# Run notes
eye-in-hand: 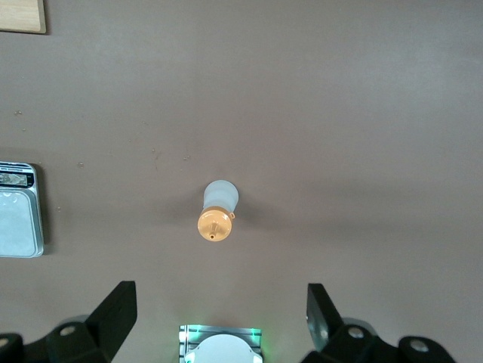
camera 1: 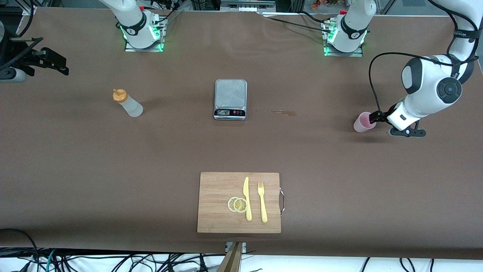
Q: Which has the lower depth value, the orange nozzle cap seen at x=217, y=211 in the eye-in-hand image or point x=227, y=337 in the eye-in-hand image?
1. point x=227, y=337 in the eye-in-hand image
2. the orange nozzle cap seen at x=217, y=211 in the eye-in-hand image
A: 2
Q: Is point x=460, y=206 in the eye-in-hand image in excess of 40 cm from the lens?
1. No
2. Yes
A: 2
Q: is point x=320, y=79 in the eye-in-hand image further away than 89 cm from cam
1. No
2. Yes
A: 1
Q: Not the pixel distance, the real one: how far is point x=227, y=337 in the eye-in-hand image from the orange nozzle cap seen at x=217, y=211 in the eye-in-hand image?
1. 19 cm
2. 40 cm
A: 2
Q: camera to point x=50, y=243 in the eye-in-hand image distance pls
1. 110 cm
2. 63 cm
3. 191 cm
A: 2
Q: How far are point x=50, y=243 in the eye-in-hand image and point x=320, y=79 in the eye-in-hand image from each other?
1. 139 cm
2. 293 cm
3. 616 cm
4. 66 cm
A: 4
